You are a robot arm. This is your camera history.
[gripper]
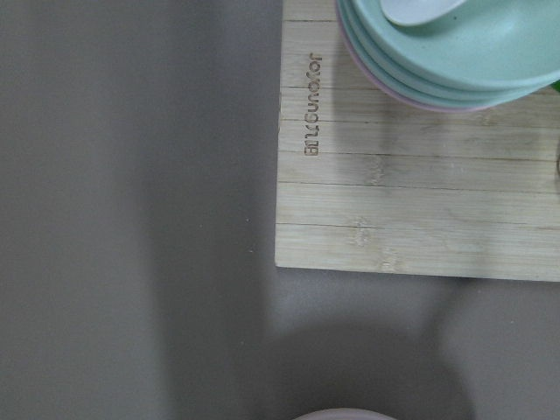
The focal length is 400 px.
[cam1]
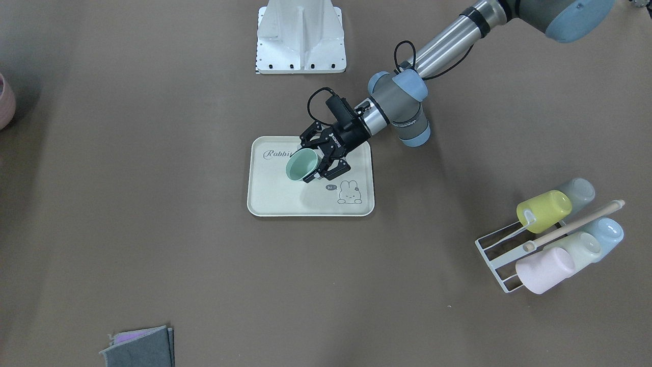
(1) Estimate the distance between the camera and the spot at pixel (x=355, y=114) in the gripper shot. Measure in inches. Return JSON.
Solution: {"answer_in": 11.2}
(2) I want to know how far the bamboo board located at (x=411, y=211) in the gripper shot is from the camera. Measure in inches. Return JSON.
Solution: {"answer_in": 11.4}
